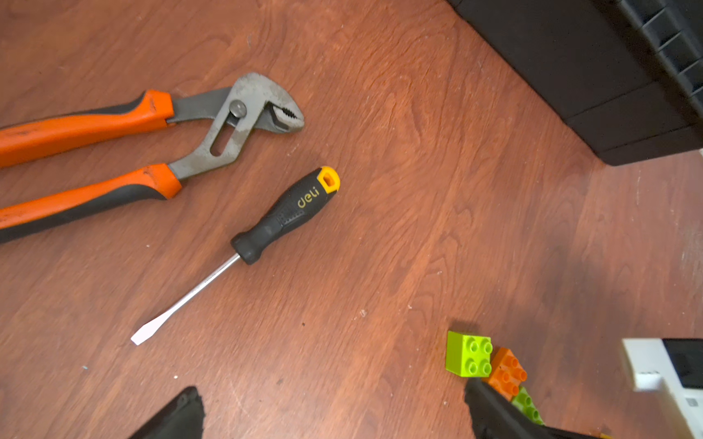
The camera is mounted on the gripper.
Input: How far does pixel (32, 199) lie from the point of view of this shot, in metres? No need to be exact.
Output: 0.15 metres
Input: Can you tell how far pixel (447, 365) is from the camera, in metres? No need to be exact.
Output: 0.25 metres
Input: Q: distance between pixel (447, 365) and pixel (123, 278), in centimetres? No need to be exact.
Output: 26 centimetres
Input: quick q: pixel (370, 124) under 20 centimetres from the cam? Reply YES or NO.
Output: NO
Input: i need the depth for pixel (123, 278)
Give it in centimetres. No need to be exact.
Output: 17 centimetres
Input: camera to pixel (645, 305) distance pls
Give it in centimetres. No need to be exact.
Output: 39 centimetres
